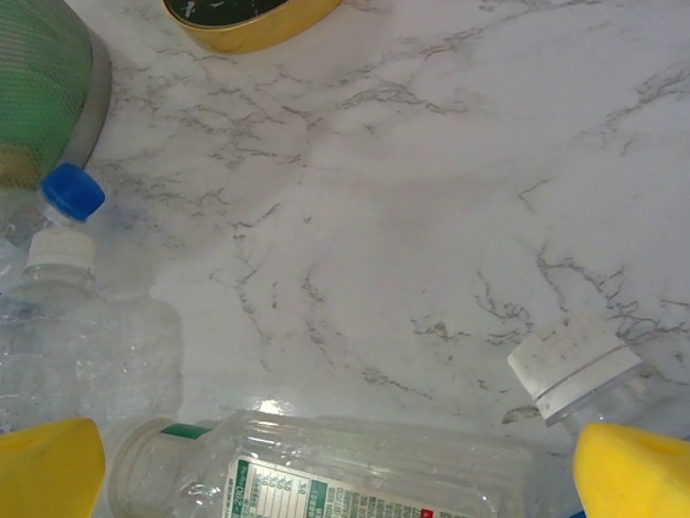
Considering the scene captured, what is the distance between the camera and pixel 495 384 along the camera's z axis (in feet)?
0.588

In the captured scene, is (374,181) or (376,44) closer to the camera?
(374,181)

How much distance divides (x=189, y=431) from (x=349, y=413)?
6.3 cm

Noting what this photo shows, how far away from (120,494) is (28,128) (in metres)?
0.225

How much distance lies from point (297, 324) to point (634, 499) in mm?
157

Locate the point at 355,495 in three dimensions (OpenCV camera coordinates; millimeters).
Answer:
(3, 63, 127)

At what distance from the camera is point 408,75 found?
241mm

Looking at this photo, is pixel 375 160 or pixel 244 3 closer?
pixel 375 160

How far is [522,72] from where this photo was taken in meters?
0.217

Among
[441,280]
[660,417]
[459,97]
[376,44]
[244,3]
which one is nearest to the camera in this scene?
[660,417]

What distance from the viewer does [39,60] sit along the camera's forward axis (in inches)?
11.20

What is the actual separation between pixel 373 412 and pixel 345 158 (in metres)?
0.121

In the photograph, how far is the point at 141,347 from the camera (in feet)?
0.815

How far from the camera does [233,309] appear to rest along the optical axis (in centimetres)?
23.5

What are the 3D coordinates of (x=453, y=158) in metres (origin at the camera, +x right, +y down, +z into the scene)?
(0.049, -0.045, 0.216)

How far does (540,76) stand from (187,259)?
7.64 inches

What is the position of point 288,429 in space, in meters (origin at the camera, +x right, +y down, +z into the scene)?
(-0.017, 0.052, 0.145)

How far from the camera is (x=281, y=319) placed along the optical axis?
8.77 inches

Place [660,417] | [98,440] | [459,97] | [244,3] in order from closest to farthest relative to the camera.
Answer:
[98,440] → [660,417] → [459,97] → [244,3]

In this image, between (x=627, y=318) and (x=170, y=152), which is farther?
(x=170, y=152)

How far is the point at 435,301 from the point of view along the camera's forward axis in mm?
198

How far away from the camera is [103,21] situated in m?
0.370

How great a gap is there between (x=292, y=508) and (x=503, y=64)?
20.3 cm
